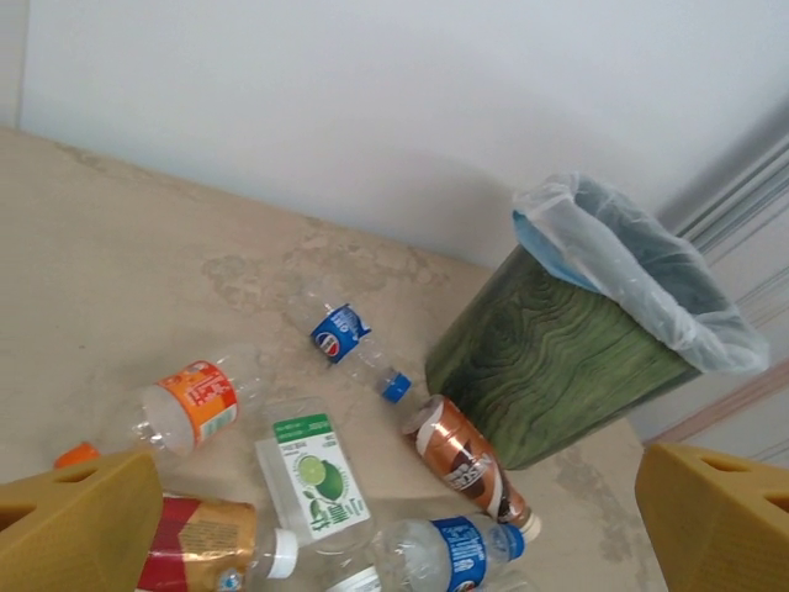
Q1. From the camera's view, to catch the orange-label bottle seen at column 199, row 401 before it topples sideways into the copper-labelled bottle seen at column 469, row 463, put the support on its left or right side?
A1. Right.

Q2. If this photo were turned upside down, which would then appear lower in it: the copper-labelled bottle seen at column 469, row 463 or the blue-banded bottle seen at column 344, row 334?
A2. The blue-banded bottle.

Q3. For someone standing opposite the camera and facing it, is the copper-labelled bottle seen at column 469, row 463 to their left or right of the blue-banded bottle seen at column 344, row 334?
A3. Left.

Q4. After rotating the frame by 180°, which direction from the orange-label bottle seen at column 199, row 401, right or left, would you look to find the blue-banded bottle seen at column 344, row 334?
A4. Left.

